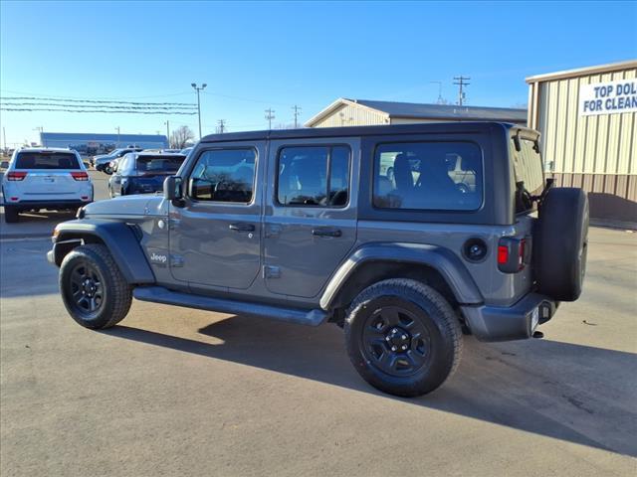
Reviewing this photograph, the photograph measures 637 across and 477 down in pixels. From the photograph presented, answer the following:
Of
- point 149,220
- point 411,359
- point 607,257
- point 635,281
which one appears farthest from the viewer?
point 607,257

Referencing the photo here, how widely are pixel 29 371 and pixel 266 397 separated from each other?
6.60 feet

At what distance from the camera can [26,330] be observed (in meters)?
5.19

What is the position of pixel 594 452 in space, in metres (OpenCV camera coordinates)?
(1.58, 1.23, 3.01)

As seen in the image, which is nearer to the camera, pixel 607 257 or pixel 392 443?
pixel 392 443

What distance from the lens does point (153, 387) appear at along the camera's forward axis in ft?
12.9

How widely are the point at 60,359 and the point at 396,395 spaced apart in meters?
2.85

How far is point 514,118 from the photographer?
111 feet

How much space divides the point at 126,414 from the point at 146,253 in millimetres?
1860

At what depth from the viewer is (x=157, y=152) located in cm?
1382

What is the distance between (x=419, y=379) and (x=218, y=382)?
4.98ft

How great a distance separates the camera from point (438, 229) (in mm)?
3590

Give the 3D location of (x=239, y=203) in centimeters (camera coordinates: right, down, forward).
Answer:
(-68, -30, 449)

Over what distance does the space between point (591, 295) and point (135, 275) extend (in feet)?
17.6

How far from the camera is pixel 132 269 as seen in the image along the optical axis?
490 centimetres

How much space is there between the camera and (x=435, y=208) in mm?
3662

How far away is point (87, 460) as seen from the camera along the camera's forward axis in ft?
9.70

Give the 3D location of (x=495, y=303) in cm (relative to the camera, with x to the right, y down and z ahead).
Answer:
(117, 43, 347)

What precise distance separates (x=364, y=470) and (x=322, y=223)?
1837mm

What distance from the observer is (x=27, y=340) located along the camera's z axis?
4.91m

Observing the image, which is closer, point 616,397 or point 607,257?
point 616,397

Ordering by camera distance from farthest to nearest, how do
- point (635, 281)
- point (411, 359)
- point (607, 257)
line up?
point (607, 257) > point (635, 281) > point (411, 359)

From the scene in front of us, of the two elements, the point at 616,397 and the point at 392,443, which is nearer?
the point at 392,443
